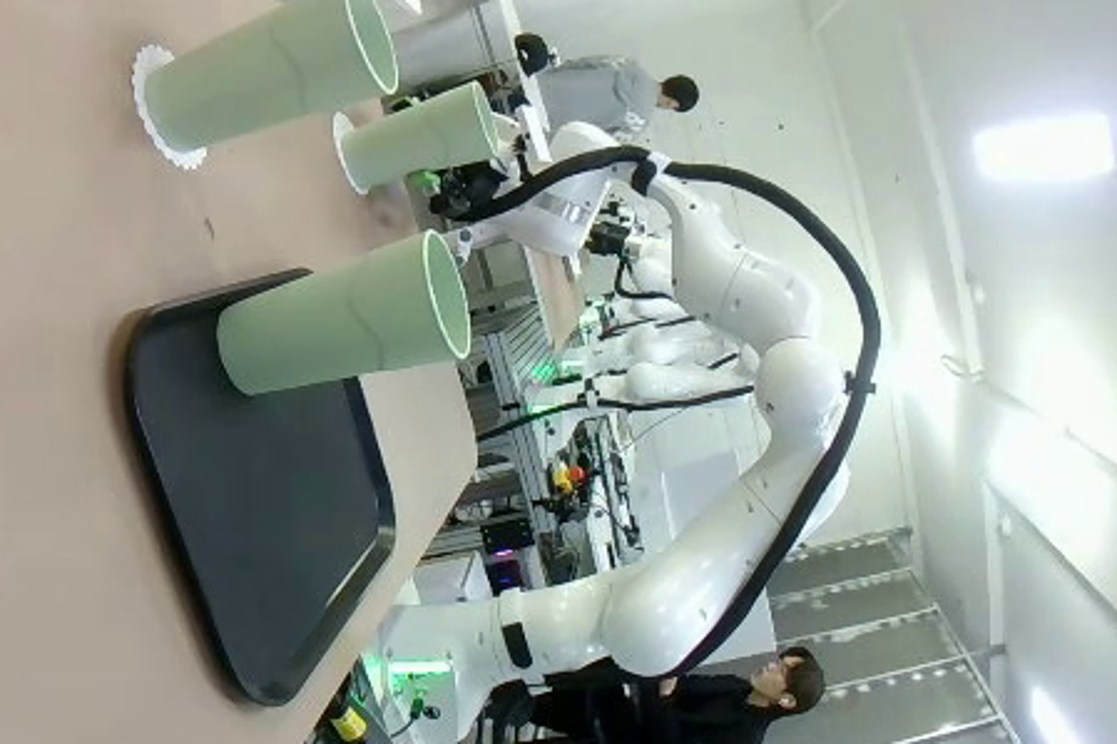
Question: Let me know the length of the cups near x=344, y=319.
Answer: around 171 millimeters

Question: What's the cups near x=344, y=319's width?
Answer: About 71 millimeters, judging by the image.

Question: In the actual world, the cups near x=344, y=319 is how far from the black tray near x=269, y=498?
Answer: It's about 147 millimeters.

